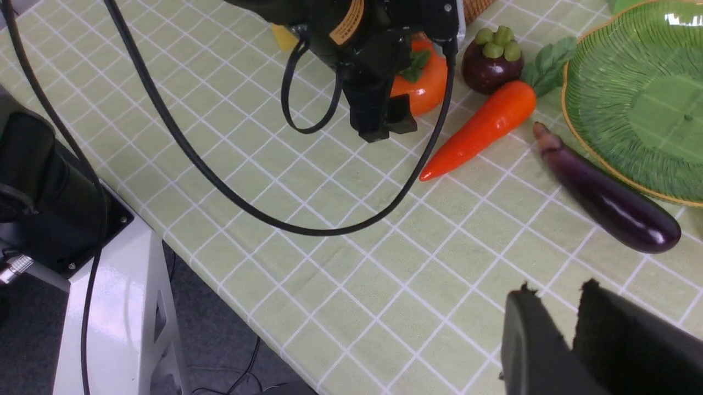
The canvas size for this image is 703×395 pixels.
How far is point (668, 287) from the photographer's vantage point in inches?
16.67

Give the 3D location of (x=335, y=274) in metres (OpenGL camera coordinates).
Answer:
(-0.026, -0.067, -0.485)

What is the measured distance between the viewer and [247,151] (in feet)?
1.909

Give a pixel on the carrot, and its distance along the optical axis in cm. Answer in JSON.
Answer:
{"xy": [478, 129], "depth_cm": 49.8}

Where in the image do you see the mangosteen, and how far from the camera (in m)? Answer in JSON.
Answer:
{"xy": [489, 68], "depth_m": 0.516}

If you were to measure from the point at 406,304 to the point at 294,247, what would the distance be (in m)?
0.130

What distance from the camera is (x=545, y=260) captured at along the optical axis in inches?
17.92

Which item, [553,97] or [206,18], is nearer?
[553,97]

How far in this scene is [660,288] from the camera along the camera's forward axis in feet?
1.393

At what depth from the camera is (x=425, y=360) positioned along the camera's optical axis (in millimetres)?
432

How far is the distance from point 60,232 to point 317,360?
0.296m

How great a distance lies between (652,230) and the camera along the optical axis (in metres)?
0.412

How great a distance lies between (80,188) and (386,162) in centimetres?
31.9

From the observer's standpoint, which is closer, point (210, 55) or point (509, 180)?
point (509, 180)

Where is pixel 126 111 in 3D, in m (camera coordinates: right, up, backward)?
(-0.307, 0.124, -0.653)

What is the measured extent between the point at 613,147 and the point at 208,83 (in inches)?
19.04

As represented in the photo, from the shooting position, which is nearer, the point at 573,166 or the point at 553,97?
the point at 573,166

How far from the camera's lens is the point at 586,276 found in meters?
0.441

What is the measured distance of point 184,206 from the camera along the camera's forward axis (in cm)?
56.0
